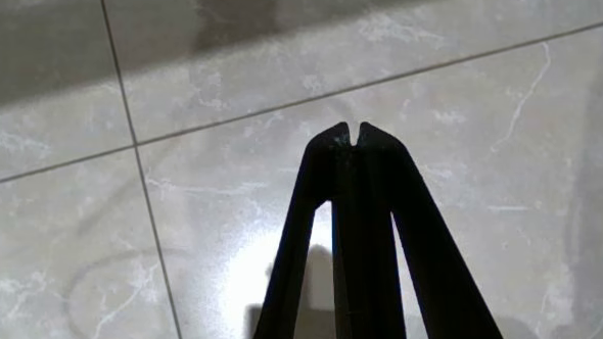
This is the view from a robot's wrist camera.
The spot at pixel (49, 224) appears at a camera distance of 67.5 centimetres.
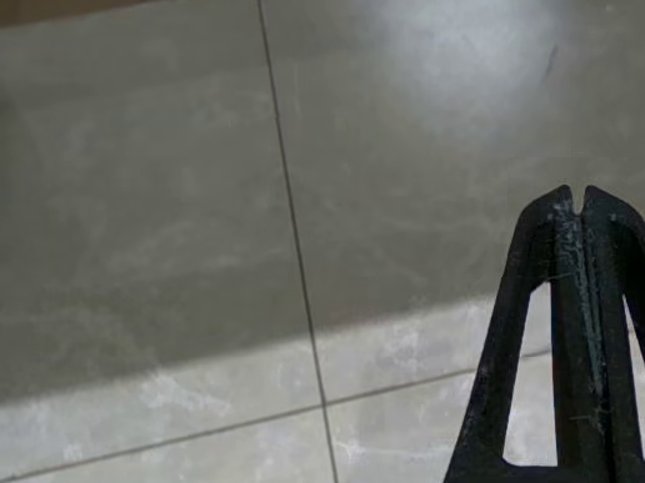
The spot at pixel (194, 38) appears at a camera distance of 111.6 centimetres.
